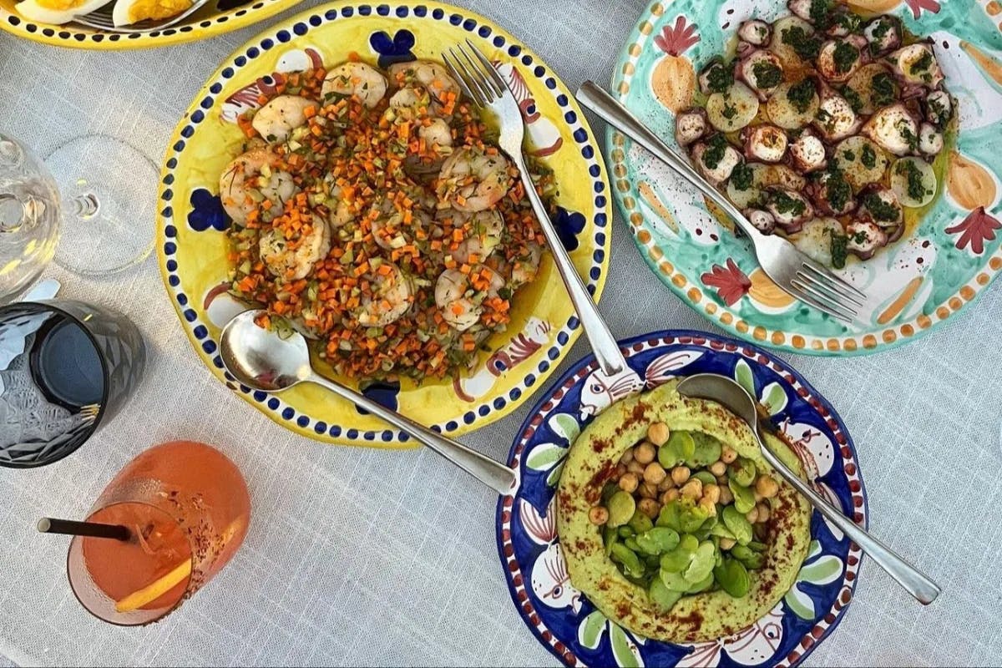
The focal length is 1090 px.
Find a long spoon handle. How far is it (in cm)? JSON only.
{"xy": [431, 440], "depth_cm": 62.3}
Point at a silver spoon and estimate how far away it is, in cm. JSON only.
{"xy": [296, 368], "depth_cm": 63.0}
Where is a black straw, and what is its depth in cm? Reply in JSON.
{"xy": [84, 528], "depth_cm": 60.2}
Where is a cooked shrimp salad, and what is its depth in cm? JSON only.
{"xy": [379, 220], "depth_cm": 62.8}
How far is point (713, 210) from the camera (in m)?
0.676
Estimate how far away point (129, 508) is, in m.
0.636
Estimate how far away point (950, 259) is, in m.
0.668
